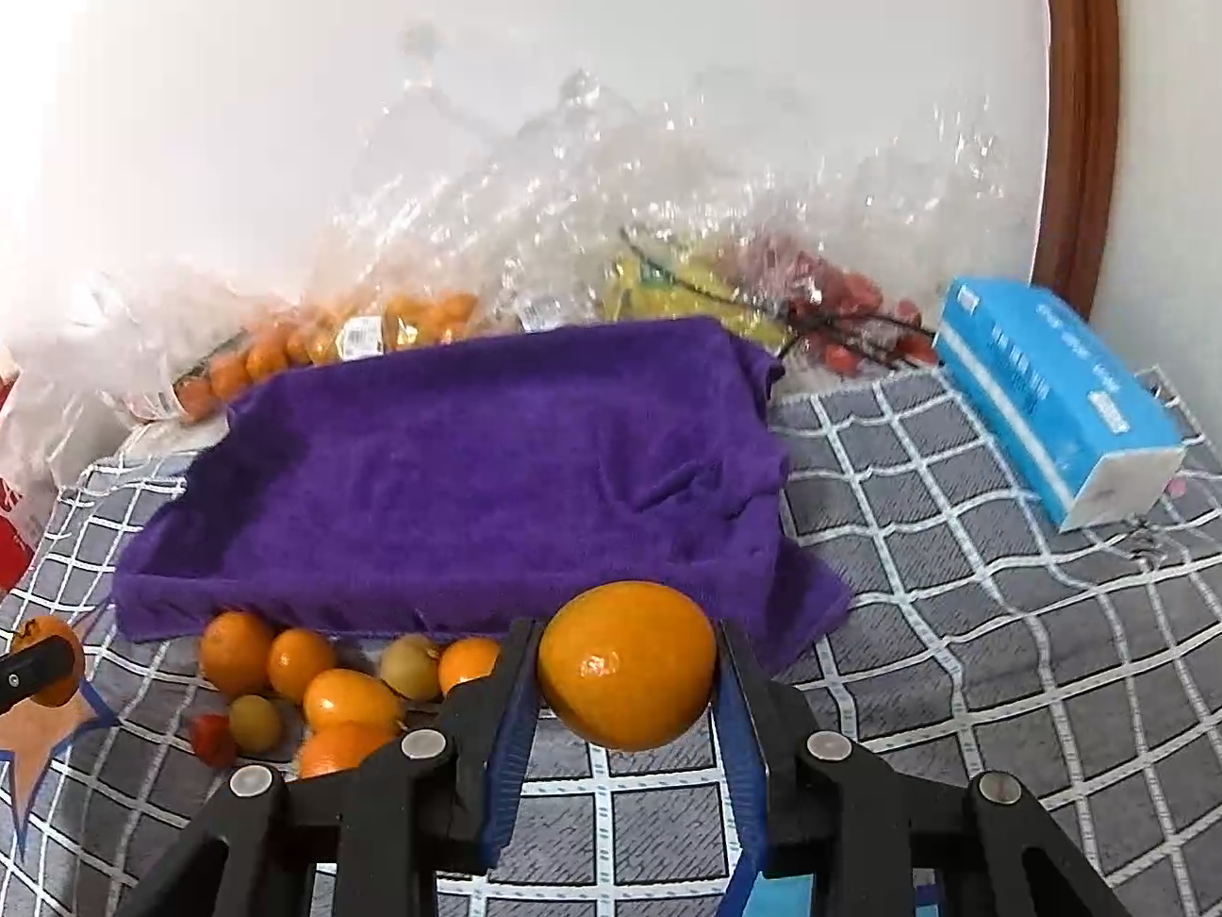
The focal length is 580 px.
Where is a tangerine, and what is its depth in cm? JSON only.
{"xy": [627, 653], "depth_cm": 10.1}
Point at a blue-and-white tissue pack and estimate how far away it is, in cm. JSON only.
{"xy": [1088, 440], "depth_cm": 20.1}
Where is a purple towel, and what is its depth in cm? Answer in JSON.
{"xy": [460, 487], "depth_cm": 30.6}
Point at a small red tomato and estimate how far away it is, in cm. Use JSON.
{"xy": [214, 742], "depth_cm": 18.2}
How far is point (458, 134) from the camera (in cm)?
35.8
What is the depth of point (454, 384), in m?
0.37
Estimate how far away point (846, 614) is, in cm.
22.1
